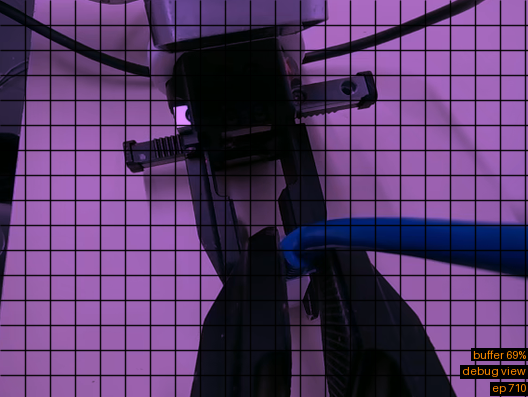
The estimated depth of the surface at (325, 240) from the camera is 6.8 cm.
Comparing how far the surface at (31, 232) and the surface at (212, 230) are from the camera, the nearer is the surface at (212, 230).
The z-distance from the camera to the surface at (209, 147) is 13.2 cm.
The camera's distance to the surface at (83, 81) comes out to 20.0 cm.
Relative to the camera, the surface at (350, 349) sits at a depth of 6.1 cm.
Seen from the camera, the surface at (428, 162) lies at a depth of 18.7 cm.
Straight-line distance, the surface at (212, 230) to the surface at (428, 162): 12.1 cm.
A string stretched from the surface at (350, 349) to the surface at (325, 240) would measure 1.9 cm.
